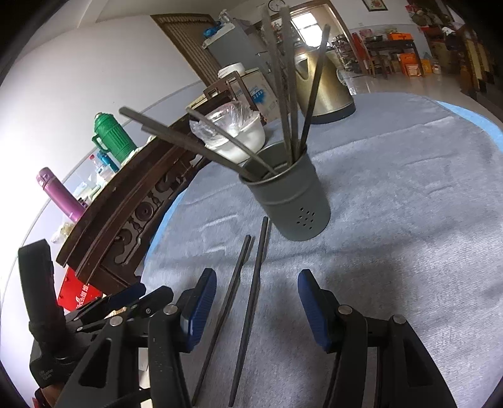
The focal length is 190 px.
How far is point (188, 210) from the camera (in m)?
0.474
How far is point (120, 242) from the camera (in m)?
0.440
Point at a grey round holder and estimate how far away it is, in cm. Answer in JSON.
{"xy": [292, 197], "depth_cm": 18.6}
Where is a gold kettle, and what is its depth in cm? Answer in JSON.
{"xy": [334, 104], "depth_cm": 38.0}
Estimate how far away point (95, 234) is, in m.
0.379
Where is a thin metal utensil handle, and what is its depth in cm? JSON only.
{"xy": [255, 281], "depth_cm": 22.2}
